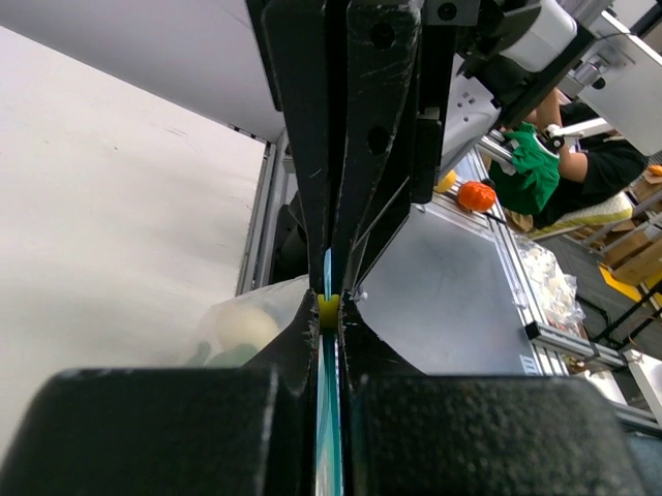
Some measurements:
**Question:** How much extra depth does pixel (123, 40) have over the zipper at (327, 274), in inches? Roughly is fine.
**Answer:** 18 inches more distance.

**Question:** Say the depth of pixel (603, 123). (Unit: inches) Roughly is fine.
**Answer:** Looks like 49 inches.

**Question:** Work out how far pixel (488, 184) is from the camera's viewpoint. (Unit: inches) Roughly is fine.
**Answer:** The camera is 40 inches from pixel (488, 184).

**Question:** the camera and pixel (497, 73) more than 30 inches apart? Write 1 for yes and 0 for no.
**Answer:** 0

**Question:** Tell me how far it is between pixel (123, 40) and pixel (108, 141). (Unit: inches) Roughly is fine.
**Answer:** Roughly 9 inches.

